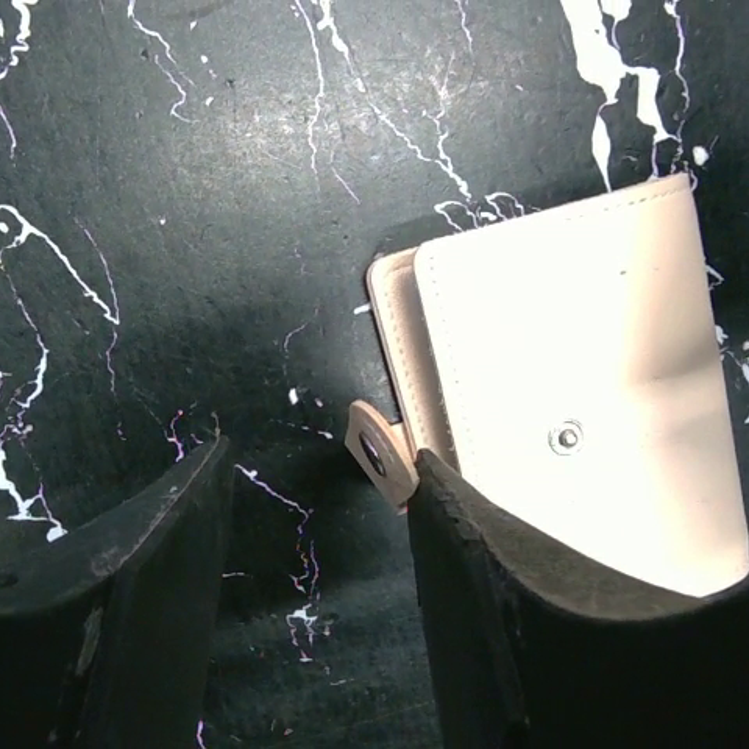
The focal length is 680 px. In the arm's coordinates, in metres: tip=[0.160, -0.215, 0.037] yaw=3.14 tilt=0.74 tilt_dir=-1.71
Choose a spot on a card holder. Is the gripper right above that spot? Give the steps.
Card holder: at (545, 315)
Going straight down, the gripper lands at: (304, 437)
Error right in the image ≈ 0.053 m
Error up in the image ≈ 0.031 m
Image right, in the arm's axes = (cos(yaw), sin(yaw)) = (cos(3.14), sin(3.14)) = (-1.000, 0.002)
Image up, in the arm's axes = (-sin(yaw), cos(yaw)) = (-0.002, -1.000)
Move = error right × image right + error up × image up = 0.053 × (-1.000, 0.002) + 0.031 × (-0.002, -1.000) = (-0.053, -0.031) m
Goal = tip + move = (0.160, -0.215) + (-0.053, -0.031) = (0.107, -0.246) m
Length of the move = √((-0.053)² + (-0.031)²) = 0.061 m
Lined up (within 0.02 m)? 0.061 ≥ 0.02, so no
